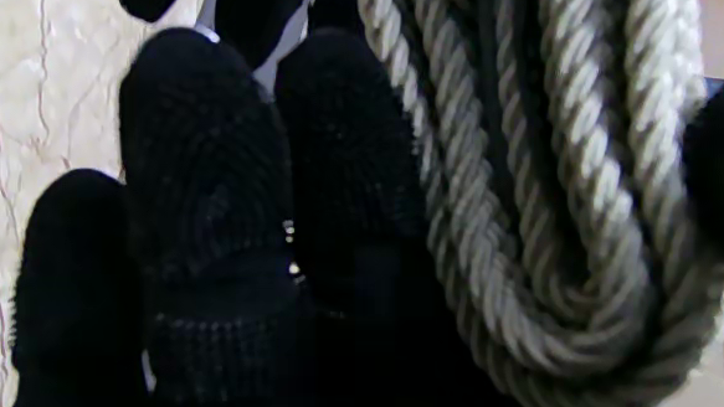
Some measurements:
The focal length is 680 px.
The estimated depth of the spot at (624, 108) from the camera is 84 millimetres.
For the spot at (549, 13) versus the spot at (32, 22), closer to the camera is the spot at (549, 13).
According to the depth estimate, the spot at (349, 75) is 91 millimetres from the camera.
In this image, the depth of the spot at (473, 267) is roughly 90 millimetres.
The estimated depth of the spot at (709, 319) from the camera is 79 millimetres.
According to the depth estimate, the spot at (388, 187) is 91 millimetres from the camera.
